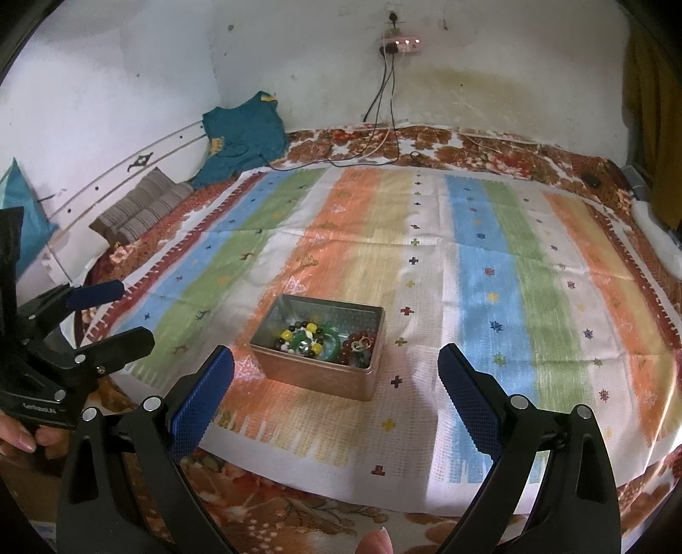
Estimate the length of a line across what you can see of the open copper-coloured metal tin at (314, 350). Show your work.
Actual size ≈ 11.3 cm
Opposite edges: (308, 389), (324, 299)
Apparent size = √((324 − 308)² + (389 − 299)²) = 91 px
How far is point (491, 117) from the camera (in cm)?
81.2
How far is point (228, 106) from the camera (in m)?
1.130
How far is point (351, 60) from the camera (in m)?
0.841
